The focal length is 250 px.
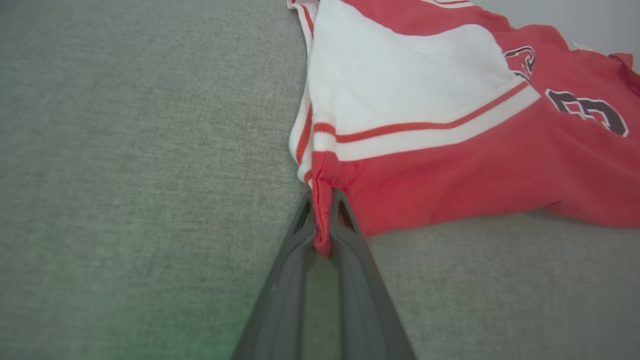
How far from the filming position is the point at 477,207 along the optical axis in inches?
4.94

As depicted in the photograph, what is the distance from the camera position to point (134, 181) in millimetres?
97

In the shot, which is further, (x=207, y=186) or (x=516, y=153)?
(x=516, y=153)

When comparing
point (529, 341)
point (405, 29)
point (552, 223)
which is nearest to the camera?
point (529, 341)

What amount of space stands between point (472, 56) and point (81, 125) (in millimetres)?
226

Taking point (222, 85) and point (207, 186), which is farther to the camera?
point (222, 85)

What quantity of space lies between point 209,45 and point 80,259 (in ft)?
0.407

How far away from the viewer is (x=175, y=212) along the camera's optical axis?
3.77 inches

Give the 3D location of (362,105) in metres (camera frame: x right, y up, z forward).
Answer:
(0.023, 0.048, 0.134)

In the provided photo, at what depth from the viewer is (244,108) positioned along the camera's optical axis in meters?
0.122

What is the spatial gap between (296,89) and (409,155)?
0.071 meters

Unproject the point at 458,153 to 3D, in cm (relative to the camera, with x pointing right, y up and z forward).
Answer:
(7.5, 2.1, 13.1)

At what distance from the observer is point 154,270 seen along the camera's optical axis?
3.44 inches

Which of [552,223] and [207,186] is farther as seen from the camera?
[552,223]

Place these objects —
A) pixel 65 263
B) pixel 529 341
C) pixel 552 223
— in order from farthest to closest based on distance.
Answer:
1. pixel 552 223
2. pixel 529 341
3. pixel 65 263

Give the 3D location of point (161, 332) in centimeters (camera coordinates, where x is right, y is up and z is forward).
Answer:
(-5.5, -4.9, 8.1)

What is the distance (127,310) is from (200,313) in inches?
0.97

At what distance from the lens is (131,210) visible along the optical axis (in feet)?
0.304

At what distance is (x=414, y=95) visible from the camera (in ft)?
0.475

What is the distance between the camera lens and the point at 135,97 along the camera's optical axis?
0.113 m

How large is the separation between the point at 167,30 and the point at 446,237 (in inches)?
7.59

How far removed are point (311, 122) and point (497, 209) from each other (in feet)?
0.357

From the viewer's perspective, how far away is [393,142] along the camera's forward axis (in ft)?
0.417
